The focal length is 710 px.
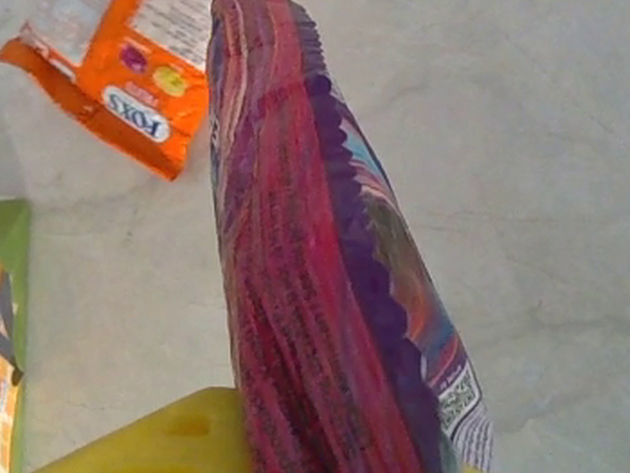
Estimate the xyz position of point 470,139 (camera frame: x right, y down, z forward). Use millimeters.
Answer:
(66, -42, 305)

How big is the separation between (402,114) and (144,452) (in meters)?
0.260

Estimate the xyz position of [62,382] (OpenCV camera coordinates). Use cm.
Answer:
(-13.6, 7.8, 37.7)

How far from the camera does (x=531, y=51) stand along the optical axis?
29.8cm

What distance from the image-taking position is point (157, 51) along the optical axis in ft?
1.087

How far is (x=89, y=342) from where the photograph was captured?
37.2 cm

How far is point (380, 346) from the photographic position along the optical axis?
0.064m

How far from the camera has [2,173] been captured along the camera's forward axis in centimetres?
39.9

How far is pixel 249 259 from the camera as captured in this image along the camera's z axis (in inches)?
2.97

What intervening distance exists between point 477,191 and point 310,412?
25.0 cm

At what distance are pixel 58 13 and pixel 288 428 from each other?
1.137 feet

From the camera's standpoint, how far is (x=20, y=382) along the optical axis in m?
0.382

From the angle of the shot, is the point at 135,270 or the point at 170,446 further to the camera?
the point at 135,270

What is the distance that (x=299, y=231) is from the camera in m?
0.072

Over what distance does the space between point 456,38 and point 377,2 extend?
0.041 m

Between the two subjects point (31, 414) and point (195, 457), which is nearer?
point (195, 457)

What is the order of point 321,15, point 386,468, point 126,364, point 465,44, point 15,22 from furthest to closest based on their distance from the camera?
1. point 15,22
2. point 126,364
3. point 321,15
4. point 465,44
5. point 386,468

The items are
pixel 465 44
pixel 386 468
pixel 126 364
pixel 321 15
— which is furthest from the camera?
pixel 126 364

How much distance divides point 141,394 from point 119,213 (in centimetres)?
9.3

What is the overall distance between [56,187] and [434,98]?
0.696 ft

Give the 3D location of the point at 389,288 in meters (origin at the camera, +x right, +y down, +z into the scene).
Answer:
(0.007, 0.005, 0.067)

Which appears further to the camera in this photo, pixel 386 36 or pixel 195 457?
pixel 386 36

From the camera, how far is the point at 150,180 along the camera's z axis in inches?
14.26
